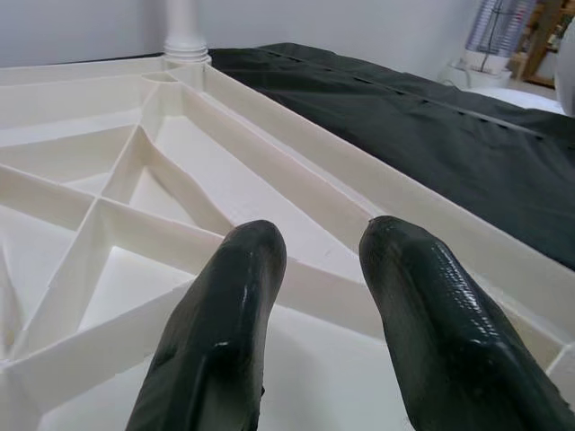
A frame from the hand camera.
### Quick one: depth of point (8, 361)? Answer in cm. A rough figure will do.
11 cm

### If I'm looking through this camera, how far away is point (25, 331)? Answer in cm. A rough figure will do.
12 cm

### depth from camera for point (426, 298)
Answer in cm. A rough figure will do.
6 cm

### Which has the lower depth value, point (488, 321) or point (471, 145)?
Point (488, 321)

### i need the depth for point (255, 405)
Answer in cm. A rough figure will do.
7 cm

